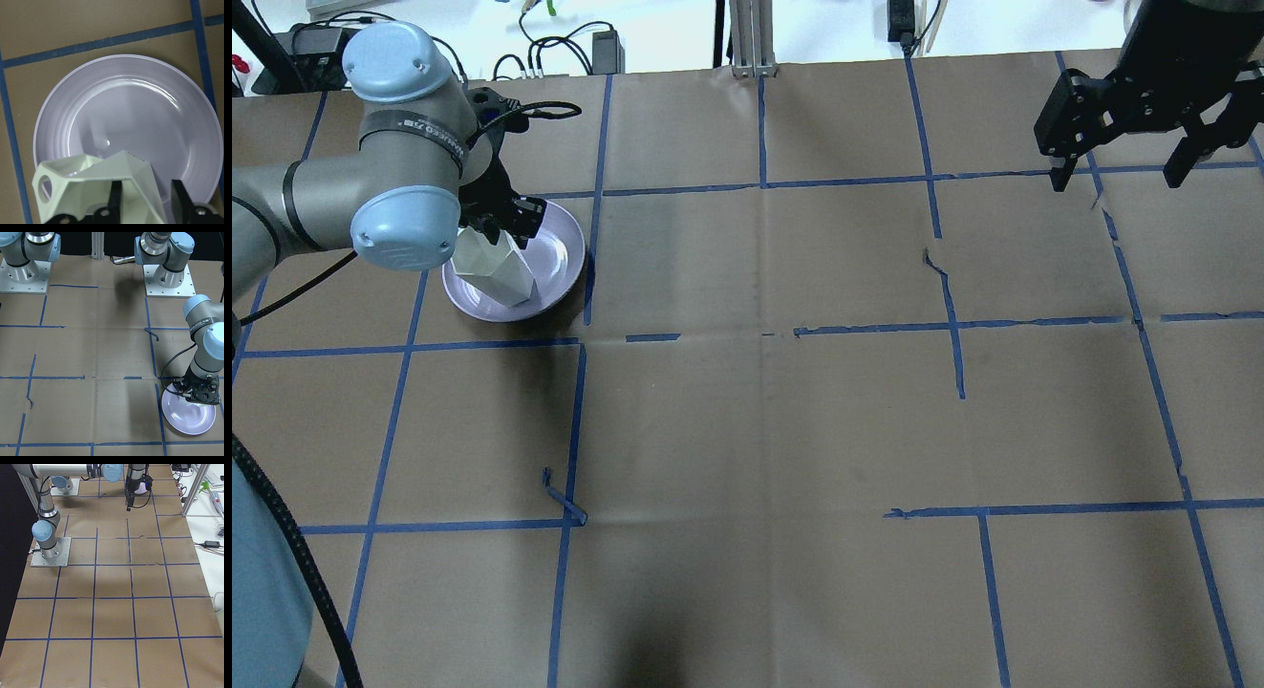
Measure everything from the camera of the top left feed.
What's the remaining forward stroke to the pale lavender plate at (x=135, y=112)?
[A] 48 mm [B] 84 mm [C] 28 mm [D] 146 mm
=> B
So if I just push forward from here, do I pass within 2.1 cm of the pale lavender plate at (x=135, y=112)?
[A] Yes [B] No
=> B
